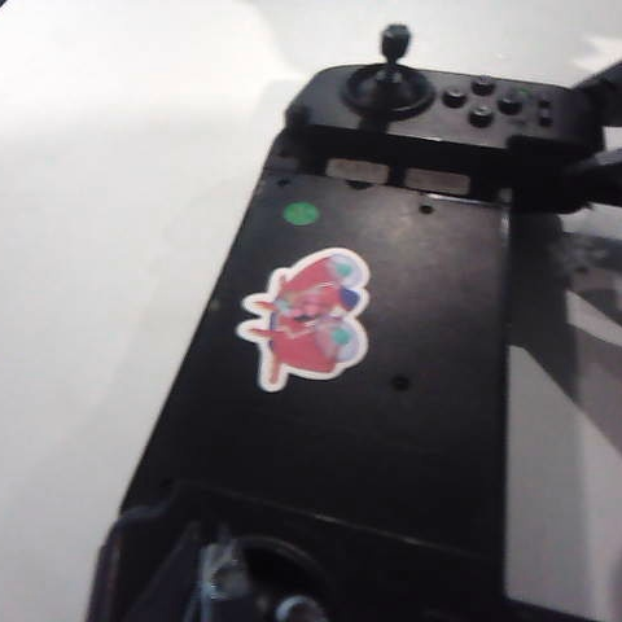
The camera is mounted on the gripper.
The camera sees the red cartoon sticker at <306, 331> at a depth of 15.7 cm.
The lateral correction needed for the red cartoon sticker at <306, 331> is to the right.
